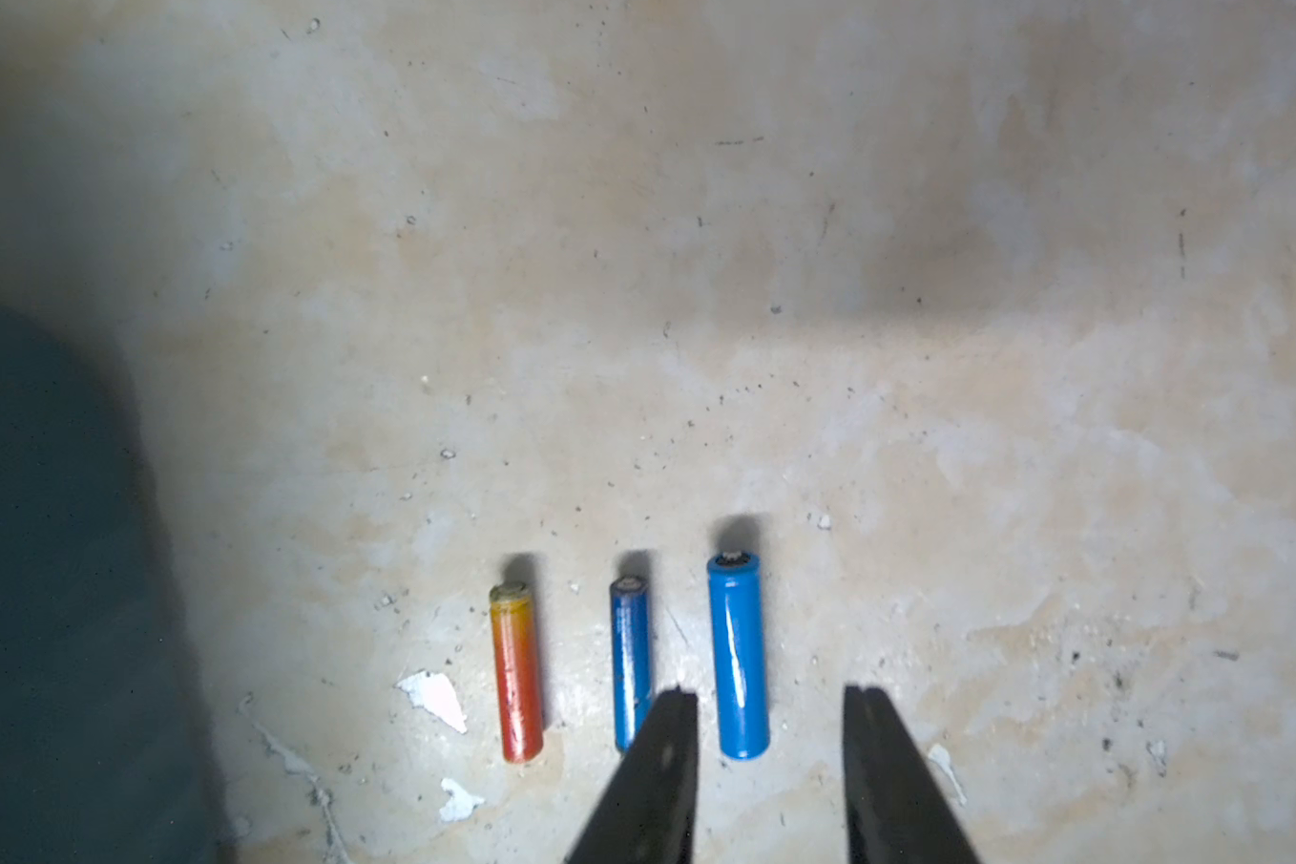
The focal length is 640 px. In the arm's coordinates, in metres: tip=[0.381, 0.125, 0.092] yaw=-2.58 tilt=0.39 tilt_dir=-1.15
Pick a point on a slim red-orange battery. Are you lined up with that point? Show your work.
Slim red-orange battery: pixel (511, 601)
Spot straight below the gripper: (727, 548)
Error right in the image ≈ -0.055 m
Error up in the image ≈ -0.010 m
Image right, in the arm's axes = (cos(yaw), sin(yaw)) = (cos(-2.58), sin(-2.58)) = (-0.846, -0.533)
Image up, in the arm's axes = (-sin(yaw), cos(yaw)) = (0.533, -0.846)
Move = error right * image right + error up * image up = -0.055 * (-0.846, -0.533) + (-0.010) * (0.533, -0.846) = (0.041, 0.038) m
New position = tip + move = (0.381, 0.125) + (0.041, 0.038) = (0.422, 0.163) m
Length of the move = sqrt(0.041^2 + 0.038^2) = 0.056 m
Lined up (within 0.02 m)? 0.056 >= 0.02, so no
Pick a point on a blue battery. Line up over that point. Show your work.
Blue battery: pixel (734, 574)
Spot straight below the gripper: (727, 548)
Error right in the image ≈ 0.001 m
Error up in the image ≈ -0.003 m
Image right, in the arm's axes = (cos(yaw), sin(yaw)) = (cos(-2.58), sin(-2.58)) = (-0.846, -0.533)
Image up, in the arm's axes = (-sin(yaw), cos(yaw)) = (0.533, -0.846)
Move = error right * image right + error up * image up = 0.001 * (-0.846, -0.533) + (-0.003) * (0.533, -0.846) = (-0.002, 0.002) m
New position = tip + move = (0.381, 0.125) + (-0.002, 0.002) = (0.379, 0.127) m
Length of the move = sqrt((-0.002)^2 + 0.002^2) = 0.003 m
Lined up before the move (within 0.02 m)? 0.003 < 0.02, so yes
